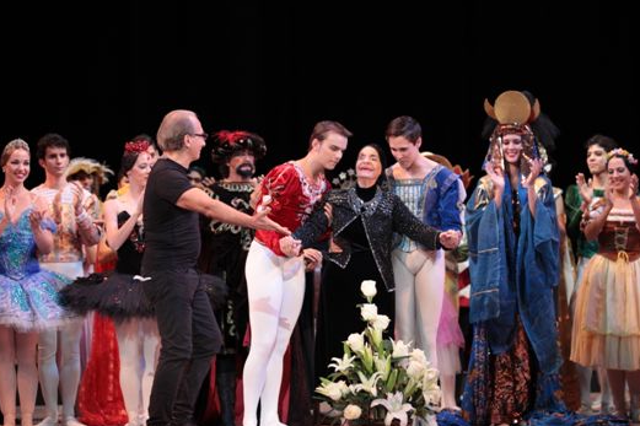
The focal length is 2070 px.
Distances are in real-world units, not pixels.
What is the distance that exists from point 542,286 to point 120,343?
2.30 meters

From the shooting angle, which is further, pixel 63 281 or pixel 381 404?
pixel 63 281

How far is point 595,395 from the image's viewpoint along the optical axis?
45.7ft

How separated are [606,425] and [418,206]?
1.55 meters

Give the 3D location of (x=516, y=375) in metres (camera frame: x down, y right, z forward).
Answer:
(0.87, 1.06, 11.14)

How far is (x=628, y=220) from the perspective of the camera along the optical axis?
11.5m

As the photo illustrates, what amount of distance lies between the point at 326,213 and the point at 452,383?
62.3 inches

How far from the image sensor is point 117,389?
40.4ft

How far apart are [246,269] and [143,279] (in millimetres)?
648

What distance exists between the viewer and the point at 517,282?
440 inches

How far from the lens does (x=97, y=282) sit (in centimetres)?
1068

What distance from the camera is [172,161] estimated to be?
30.8ft

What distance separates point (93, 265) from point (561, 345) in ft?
9.51

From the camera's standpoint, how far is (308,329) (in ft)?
37.7

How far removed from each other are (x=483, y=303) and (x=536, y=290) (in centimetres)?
30

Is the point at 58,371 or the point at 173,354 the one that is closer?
the point at 173,354

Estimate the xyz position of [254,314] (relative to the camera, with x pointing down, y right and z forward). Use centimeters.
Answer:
(49, -32, 1001)

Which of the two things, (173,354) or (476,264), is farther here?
(476,264)

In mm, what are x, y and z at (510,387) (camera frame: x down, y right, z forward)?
(938, 1024, 11102)

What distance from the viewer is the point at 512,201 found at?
11.3m

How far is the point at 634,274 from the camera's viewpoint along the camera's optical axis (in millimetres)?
11415
